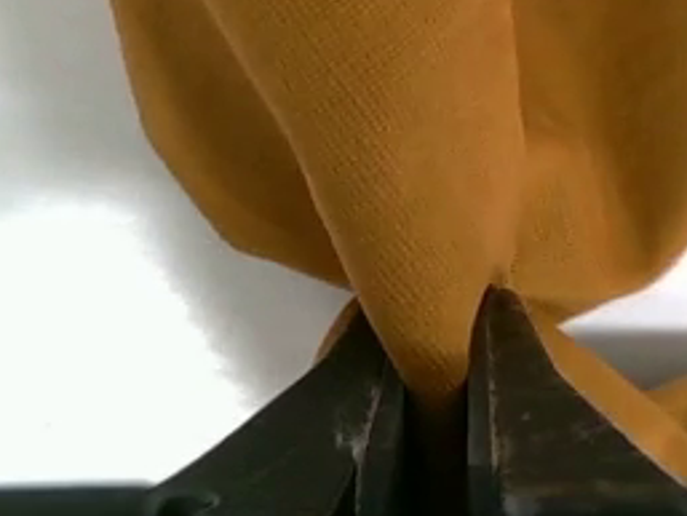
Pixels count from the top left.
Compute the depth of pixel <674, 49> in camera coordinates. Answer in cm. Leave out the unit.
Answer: 18.2
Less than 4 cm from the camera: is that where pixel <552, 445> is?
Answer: No.
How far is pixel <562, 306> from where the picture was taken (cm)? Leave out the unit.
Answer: 19.5
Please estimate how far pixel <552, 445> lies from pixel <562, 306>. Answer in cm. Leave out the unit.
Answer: 11.1
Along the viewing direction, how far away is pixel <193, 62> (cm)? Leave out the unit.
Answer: 14.4
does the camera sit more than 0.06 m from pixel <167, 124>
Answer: Yes.
